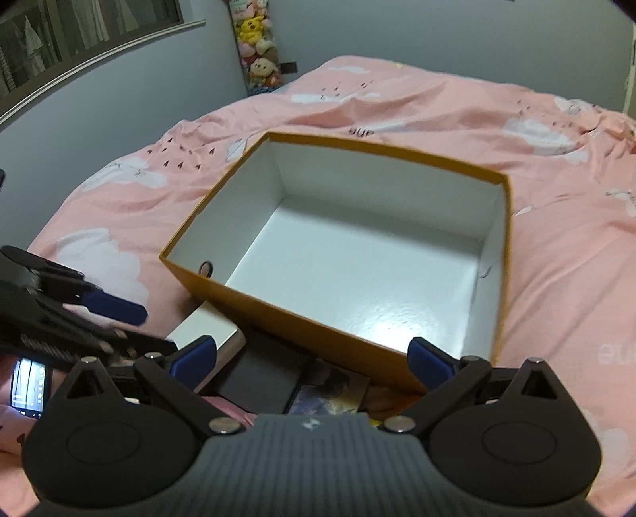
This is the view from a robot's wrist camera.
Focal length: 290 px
Report the depth value at the spot at pixel (462, 166).
1) 273 mm
2) 134 mm
3) 1129 mm
4) 555 mm
1
depth from camera for the spot at pixel (360, 206)
1) 696 mm
2) 2182 mm
3) 393 mm
4) 1232 mm
3
If I'm looking through this camera, how far away is the spot at pixel (533, 72)?
1) 2053 mm
2) 1108 mm
2
Is the camera closer to the spot at pixel (535, 317) than to the spot at pixel (154, 58)?
1) No
2) Yes
2
What's the range from the camera to the spot at pixel (136, 124)?
1) 1947 mm
2) 1206 mm
3) 747 mm
2
